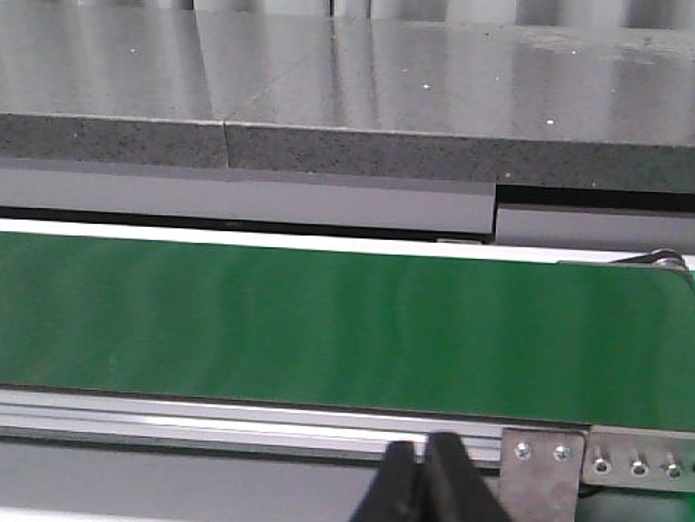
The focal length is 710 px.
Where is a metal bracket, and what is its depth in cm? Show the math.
Location: (540, 461)
Edge pixels: (498, 487), (578, 495)
Apparent span = √((578 - 498)² + (495 - 487)²) = 80 px
Physical span ≈ 3.3 cm
Distance = focal length · physical span / apparent span = 710 · 3.3 / 80 = 29.3 cm
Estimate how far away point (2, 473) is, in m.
0.357
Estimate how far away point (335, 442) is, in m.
0.303
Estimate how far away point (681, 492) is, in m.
0.299
